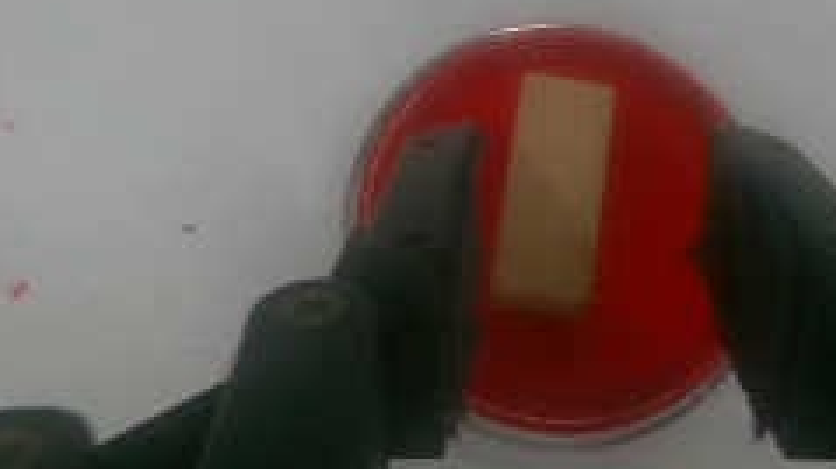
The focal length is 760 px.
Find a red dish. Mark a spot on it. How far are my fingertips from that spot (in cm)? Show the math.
Where the fingertips would meet: at (589, 222), depth ≈ 11.2 cm
Red dish: at (645, 208), depth ≈ 14.2 cm
Forward = object depth - fingertip depth = 14.2 - 11.2 = 3.0 cm
Right of the fingertips ≈ 1.3 cm
Down from the fingertips ≈ 0.0 cm
Straight-line distance = √(forward² + right² + down²) = √(3.0² + 1.3² + 0.0²) = 3.3 cm
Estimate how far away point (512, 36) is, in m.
0.15
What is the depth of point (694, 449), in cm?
14.3
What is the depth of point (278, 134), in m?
0.15
